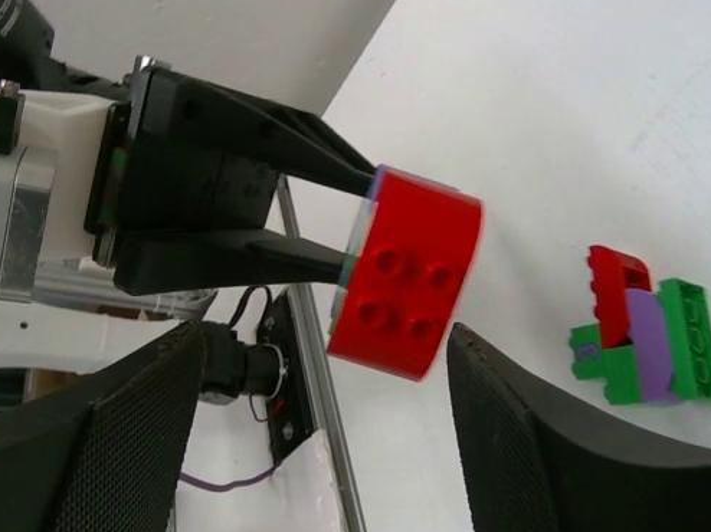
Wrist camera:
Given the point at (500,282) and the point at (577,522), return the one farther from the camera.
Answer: My answer is the point at (500,282).
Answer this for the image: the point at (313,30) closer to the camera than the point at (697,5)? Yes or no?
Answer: No.
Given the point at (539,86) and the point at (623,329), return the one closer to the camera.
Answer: The point at (623,329) is nearer.
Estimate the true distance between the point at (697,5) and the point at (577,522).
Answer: Just about 0.388 m.
